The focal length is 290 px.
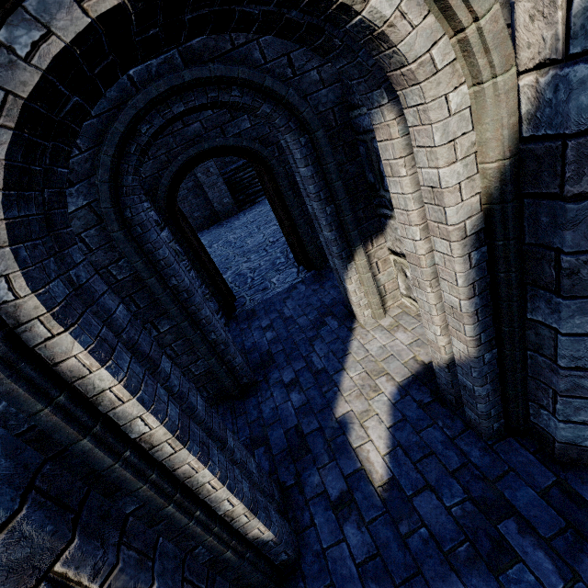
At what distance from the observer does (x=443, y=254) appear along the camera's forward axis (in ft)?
5.36

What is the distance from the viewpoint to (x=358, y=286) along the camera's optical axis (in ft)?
12.6

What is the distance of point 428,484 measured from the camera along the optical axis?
2256mm

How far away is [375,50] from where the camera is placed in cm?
118

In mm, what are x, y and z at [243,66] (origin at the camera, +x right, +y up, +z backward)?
(-440, 1964, -2539)

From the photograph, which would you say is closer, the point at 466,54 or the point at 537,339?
the point at 466,54

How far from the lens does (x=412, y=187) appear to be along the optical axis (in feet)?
5.55

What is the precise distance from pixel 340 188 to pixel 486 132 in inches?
78.1

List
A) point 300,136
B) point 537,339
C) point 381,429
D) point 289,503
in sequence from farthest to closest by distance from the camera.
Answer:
1. point 300,136
2. point 381,429
3. point 289,503
4. point 537,339

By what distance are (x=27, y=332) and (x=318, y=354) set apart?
10.6ft

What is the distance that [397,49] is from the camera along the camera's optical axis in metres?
1.11

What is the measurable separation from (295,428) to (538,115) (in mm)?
3076

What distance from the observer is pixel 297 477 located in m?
2.71

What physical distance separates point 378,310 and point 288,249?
4.26 metres

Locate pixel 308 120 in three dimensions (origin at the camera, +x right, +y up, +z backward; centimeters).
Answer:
(14, 166, -282)

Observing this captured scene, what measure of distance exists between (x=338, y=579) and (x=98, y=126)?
3924 mm

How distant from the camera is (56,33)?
815 mm

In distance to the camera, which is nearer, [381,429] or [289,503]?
[289,503]

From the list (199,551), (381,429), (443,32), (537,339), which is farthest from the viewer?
(381,429)

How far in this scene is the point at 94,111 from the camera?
7.98 feet

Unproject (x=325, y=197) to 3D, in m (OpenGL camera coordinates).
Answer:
(0.35, 1.07, -3.25)

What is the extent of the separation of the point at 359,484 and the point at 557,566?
4.03ft

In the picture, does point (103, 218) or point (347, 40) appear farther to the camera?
point (103, 218)
